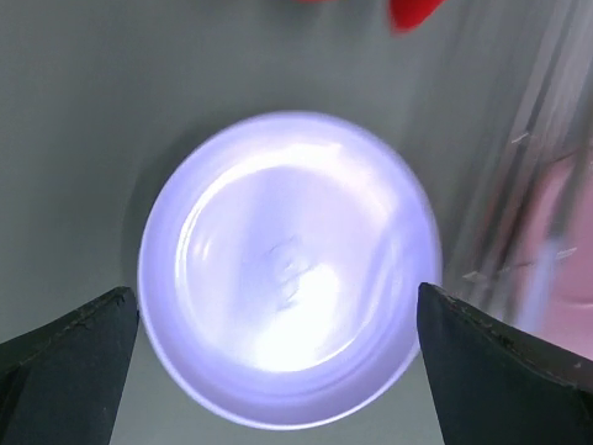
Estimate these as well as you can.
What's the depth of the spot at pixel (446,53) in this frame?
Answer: Roughly 15 in
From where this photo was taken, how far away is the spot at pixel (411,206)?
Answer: Roughly 13 in
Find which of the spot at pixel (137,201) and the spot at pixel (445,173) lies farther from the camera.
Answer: The spot at pixel (445,173)
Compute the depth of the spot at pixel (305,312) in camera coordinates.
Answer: Roughly 13 in
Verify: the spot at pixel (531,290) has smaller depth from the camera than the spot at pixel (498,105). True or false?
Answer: True
